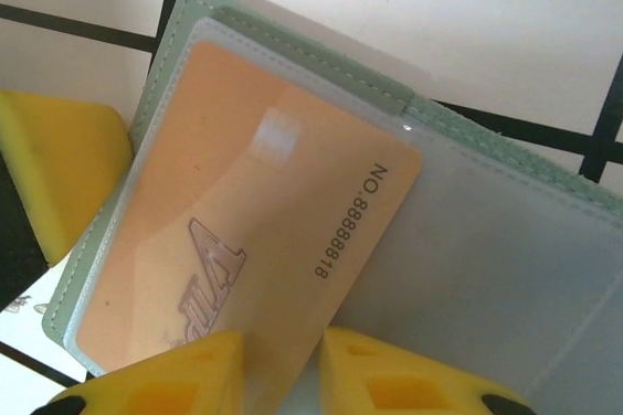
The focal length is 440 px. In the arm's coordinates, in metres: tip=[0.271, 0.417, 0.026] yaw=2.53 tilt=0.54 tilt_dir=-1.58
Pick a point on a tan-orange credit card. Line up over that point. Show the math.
Tan-orange credit card: pixel (251, 220)
Where the gripper would land: (281, 351)
Gap right in the picture ~ -0.005 m
Gap up in the picture ~ 0.027 m
Picture right, in the arm's axes = (cos(yaw), sin(yaw)) = (cos(2.53), sin(2.53)) = (-0.819, 0.574)
Picture up, in the arm's axes = (-sin(yaw), cos(yaw)) = (-0.574, -0.819)
Move = gap right * picture right + gap up * picture up = -0.005 * (-0.819, 0.574) + 0.027 * (-0.574, -0.819) = (-0.011, -0.025) m
Target = tip + move = (0.271, 0.417) + (-0.011, -0.025) = (0.260, 0.392) m
Distance to move = sqrt((-0.011)**2 + (-0.025)**2) = 0.027 m
Lined up before the move (within 0.02 m)? 0.027 >= 0.02, so no
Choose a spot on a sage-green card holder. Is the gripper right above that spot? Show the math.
Sage-green card holder: pixel (151, 103)
Where the gripper would land: (281, 351)
Gap right in the picture ~ -0.034 m
Gap up in the picture ~ 0.056 m
Picture right, in the arm's axes = (cos(yaw), sin(yaw)) = (cos(2.53), sin(2.53)) = (-0.819, 0.574)
Picture up, in the arm's axes = (-sin(yaw), cos(yaw)) = (-0.574, -0.819)
Move = gap right * picture right + gap up * picture up = -0.034 * (-0.819, 0.574) + 0.056 * (-0.574, -0.819) = (-0.004, -0.065) m
Target = tip + move = (0.271, 0.417) + (-0.004, -0.065) = (0.267, 0.352) m
Distance to move = sqrt((-0.004)**2 + (-0.065)**2) = 0.065 m
Lined up (within 0.02 m)? 0.065 >= 0.02, so no
